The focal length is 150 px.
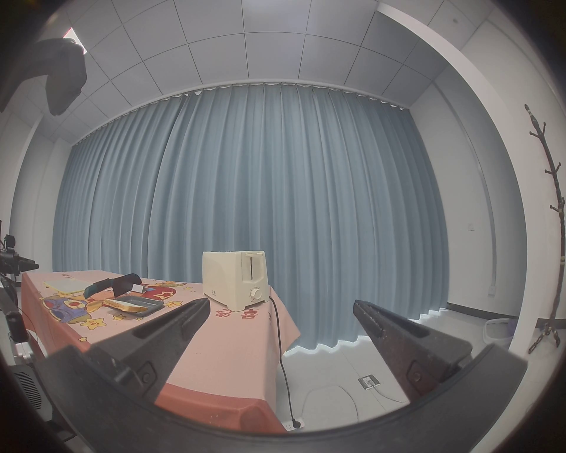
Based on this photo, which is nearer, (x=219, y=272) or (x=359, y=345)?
(x=219, y=272)

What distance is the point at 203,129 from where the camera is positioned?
128.6 centimetres

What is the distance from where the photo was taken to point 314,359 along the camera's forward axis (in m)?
0.983

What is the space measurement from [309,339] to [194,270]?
1133 mm

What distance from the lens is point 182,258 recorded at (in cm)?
115.1

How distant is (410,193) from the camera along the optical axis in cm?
133.2

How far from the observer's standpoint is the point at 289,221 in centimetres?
124.2

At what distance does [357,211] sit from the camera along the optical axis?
1.293 metres

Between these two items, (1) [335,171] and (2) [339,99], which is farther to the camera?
(2) [339,99]

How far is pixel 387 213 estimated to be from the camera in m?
1.294

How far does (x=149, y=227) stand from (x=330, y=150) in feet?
5.990

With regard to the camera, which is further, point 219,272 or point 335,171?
point 335,171

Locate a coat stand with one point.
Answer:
(564, 237)

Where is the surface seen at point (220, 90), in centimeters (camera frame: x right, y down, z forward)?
(-76.7, -167.5, 141.8)

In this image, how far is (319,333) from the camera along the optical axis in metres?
1.157

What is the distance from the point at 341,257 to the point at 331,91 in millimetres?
2000

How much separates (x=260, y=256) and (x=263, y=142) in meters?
1.228

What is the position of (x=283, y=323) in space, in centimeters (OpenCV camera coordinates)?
(0.1, 33.0, 46.6)
